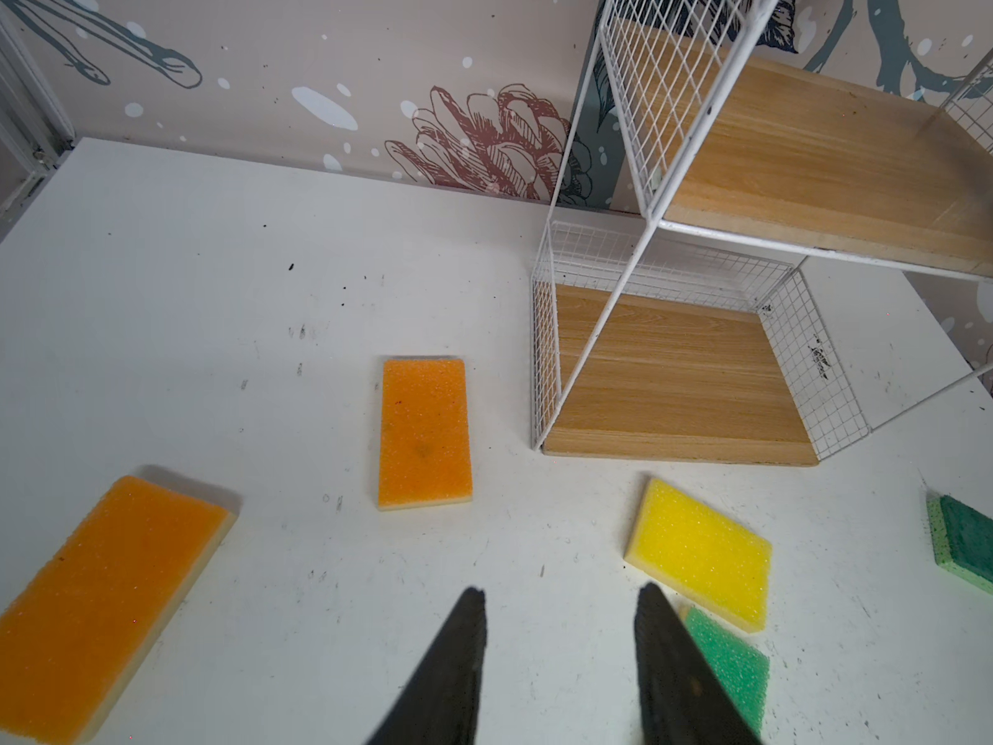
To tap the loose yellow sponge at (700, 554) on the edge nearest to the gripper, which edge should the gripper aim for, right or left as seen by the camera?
Left
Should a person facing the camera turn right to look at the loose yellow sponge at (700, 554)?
No
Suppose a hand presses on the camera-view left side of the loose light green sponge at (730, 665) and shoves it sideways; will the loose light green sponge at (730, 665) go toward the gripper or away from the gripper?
Away from the gripper
